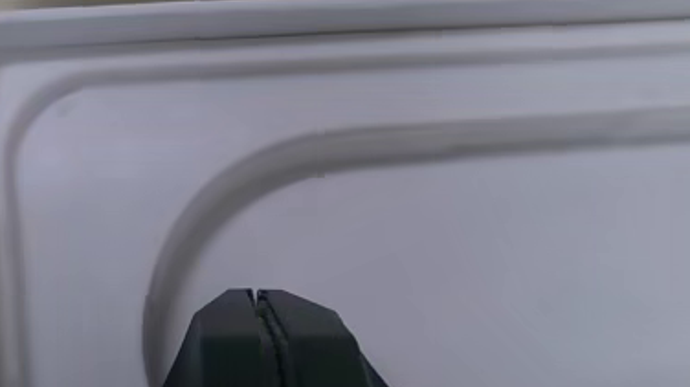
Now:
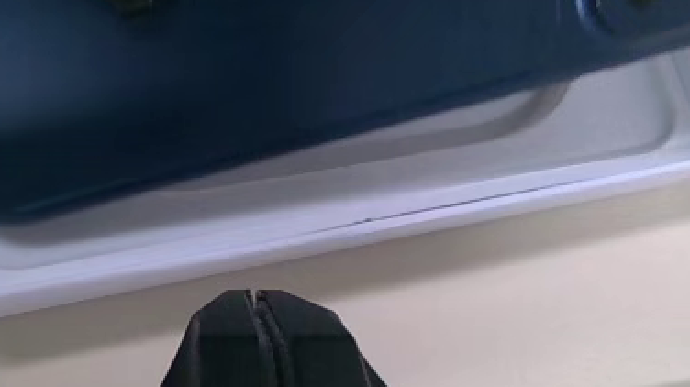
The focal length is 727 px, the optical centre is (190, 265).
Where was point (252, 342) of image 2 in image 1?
on the gripper
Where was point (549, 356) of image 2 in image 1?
out of view
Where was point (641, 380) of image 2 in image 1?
out of view
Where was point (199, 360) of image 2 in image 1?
on the gripper
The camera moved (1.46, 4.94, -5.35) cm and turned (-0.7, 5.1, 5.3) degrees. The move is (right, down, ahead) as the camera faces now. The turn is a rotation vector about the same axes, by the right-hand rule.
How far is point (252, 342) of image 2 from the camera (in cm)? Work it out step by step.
In image 1: it moves with the camera, so can't triangulate
Estimated depth ≈ 8.0 cm
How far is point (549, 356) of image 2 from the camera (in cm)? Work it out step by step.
In image 1: out of view, so can't triangulate
Estimated depth ≈ 14.9 cm
